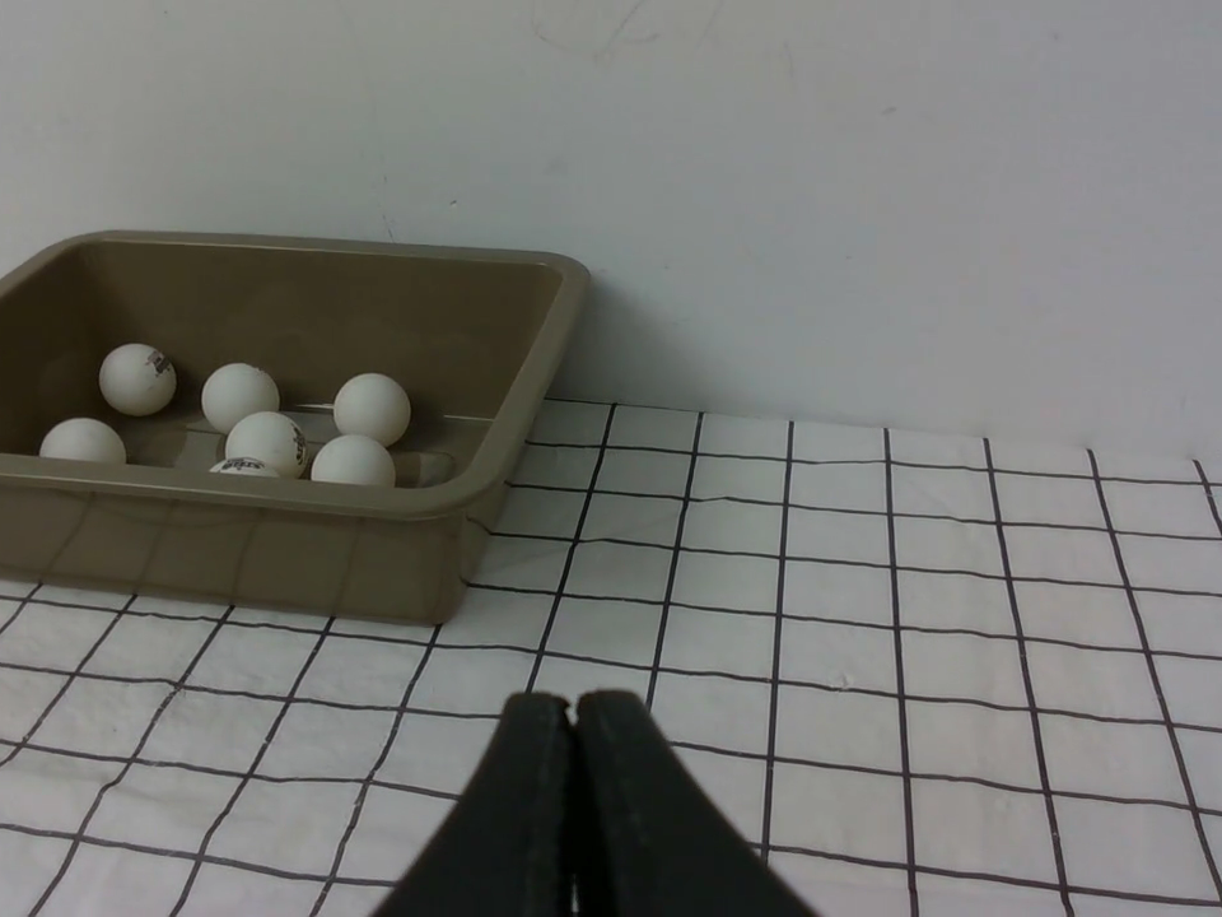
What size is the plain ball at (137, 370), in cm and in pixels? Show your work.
Actual size ≈ 4.0 cm
Edges: (137, 343), (137, 415)
Size in the image = 415 − 343 = 72 px
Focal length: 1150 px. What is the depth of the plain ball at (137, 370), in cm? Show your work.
Distance from the camera = focal length × actual size / size in the image = 1150 × 4.0 / 72 = 63.9 cm
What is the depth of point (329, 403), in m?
0.654
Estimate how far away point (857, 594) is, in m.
0.506
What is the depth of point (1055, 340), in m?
0.559
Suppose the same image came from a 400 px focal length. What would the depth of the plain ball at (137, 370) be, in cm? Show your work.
Distance from the camera = focal length × actual size / size in the image = 400 × 4.0 / 72 = 22.2 cm
